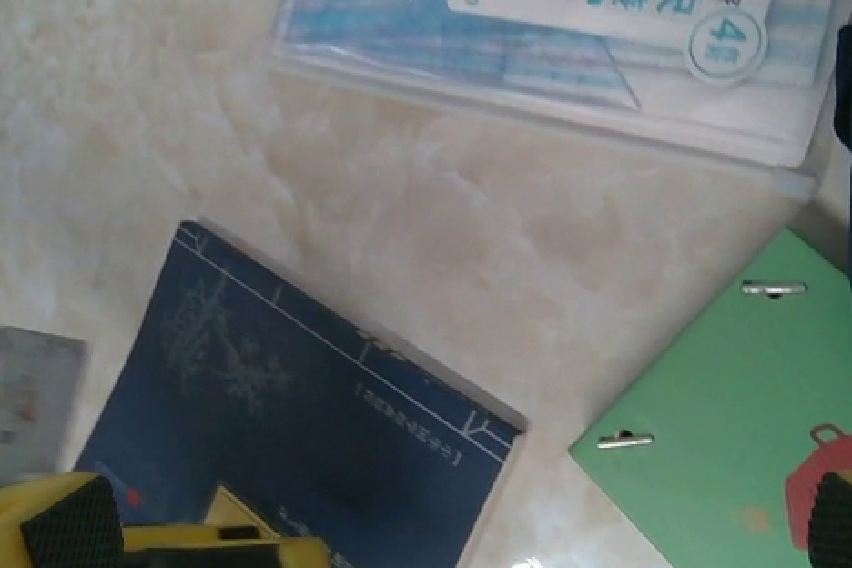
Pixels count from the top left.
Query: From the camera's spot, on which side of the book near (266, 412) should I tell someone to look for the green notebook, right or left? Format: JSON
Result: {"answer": "right"}
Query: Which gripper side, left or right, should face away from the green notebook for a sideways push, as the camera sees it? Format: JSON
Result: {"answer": "left"}
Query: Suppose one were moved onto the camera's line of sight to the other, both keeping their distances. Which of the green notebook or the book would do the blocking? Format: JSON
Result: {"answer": "the green notebook"}
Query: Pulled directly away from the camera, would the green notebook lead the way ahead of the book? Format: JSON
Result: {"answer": "no"}
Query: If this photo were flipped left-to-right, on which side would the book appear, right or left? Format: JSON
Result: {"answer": "right"}
